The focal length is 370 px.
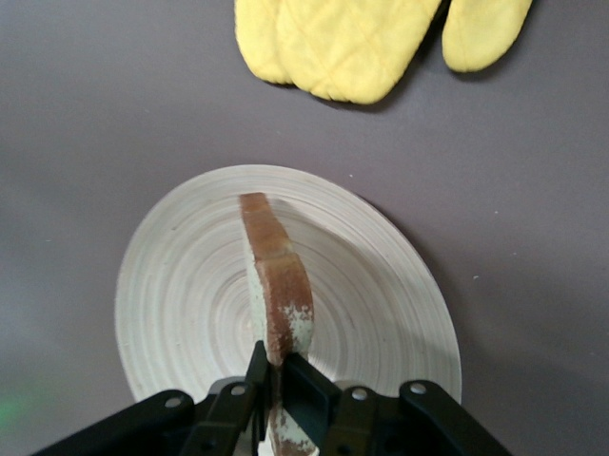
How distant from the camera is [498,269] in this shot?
249 millimetres

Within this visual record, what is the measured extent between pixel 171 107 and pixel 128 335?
21.3 cm

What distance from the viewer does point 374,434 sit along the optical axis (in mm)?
97

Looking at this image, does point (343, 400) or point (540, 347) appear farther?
point (540, 347)

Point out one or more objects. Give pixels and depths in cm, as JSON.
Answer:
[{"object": "bread", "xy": [279, 285], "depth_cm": 13.8}]

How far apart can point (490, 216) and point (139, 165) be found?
1.009 feet

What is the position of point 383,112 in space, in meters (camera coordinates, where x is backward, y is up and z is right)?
(-0.262, 0.084, 0.055)

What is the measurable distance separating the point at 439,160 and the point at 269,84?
0.143m

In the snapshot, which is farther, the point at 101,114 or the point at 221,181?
the point at 101,114

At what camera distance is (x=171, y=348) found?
33.9 centimetres

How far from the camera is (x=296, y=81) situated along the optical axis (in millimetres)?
256

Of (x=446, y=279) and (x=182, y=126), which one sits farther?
(x=182, y=126)

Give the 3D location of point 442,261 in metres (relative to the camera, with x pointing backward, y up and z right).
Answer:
(-0.261, -0.023, 0.097)

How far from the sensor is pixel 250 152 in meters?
0.306

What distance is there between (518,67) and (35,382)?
2.002ft

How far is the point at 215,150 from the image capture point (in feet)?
1.043

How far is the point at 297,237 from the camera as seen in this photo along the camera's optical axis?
27.6 centimetres

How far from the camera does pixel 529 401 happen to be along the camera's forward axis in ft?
0.832
